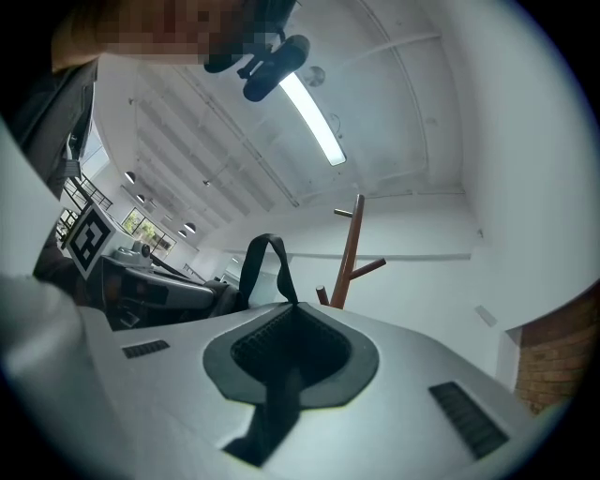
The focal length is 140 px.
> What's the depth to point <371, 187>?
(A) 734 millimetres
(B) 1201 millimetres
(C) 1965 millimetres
(C)
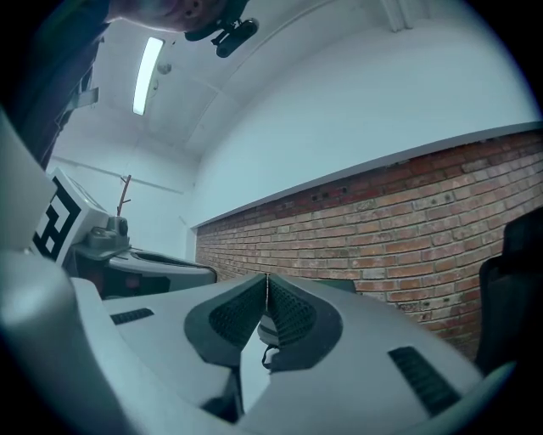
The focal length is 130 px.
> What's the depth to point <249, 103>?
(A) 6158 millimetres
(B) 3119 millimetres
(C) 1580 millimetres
(C)
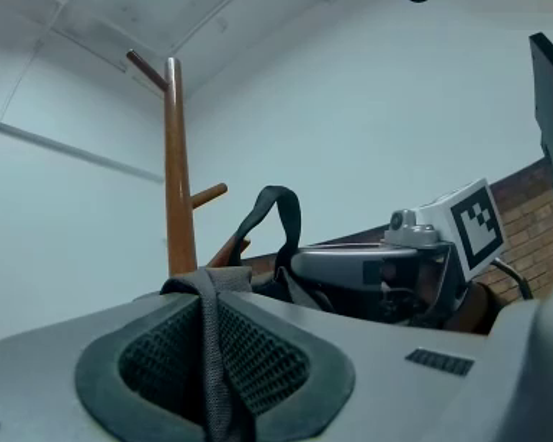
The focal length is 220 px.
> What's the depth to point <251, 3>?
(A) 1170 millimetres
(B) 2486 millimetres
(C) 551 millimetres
(A)
